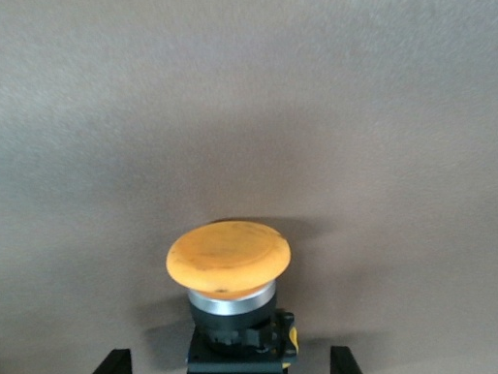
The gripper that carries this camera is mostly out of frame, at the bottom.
Give me the fingertip distance to the yellow button. Use cm. No need to be exact. Digits only.
=> 7
